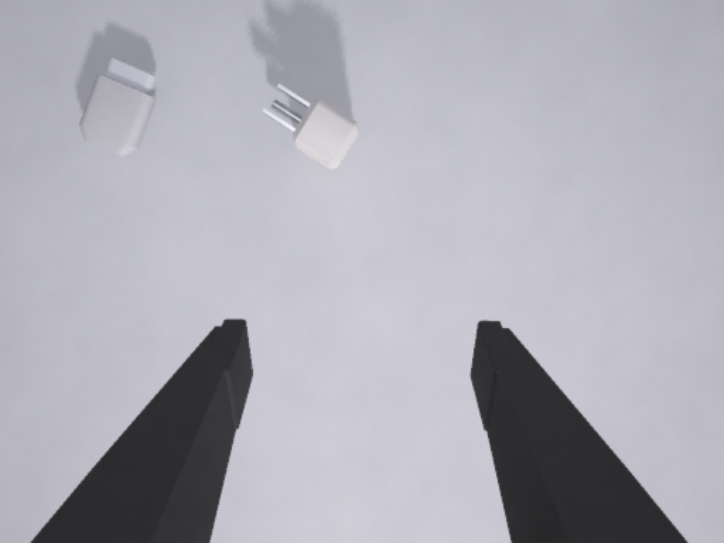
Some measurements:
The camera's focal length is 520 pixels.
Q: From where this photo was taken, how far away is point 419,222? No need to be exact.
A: 10 in, roughly.
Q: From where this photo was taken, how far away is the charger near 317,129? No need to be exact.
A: 9 in, roughly.
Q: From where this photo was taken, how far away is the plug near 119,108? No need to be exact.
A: 9 in, roughly.
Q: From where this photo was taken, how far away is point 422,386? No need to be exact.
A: 11 in, roughly.
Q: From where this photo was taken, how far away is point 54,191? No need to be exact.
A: 10 in, roughly.
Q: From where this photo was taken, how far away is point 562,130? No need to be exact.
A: 10 in, roughly.
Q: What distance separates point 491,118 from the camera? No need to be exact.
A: Approximately 10 in.
